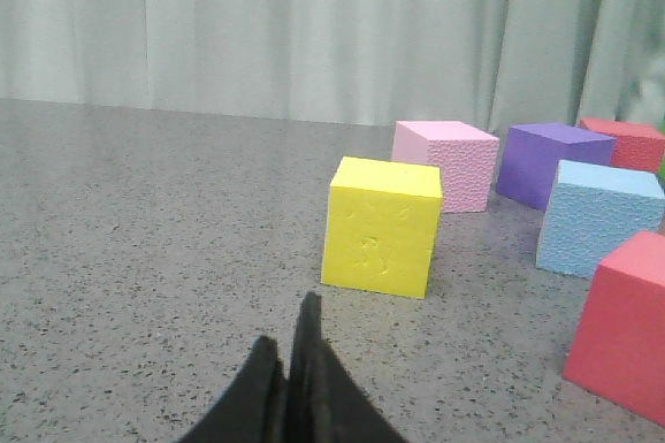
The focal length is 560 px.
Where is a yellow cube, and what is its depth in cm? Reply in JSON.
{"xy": [384, 204], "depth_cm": 30.6}
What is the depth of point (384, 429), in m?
0.084
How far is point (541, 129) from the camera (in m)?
0.482
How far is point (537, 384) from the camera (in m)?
0.257
